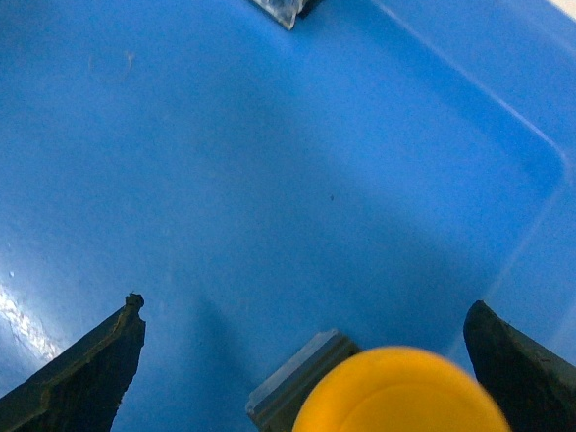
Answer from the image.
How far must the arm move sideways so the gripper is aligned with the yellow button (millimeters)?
right by 14
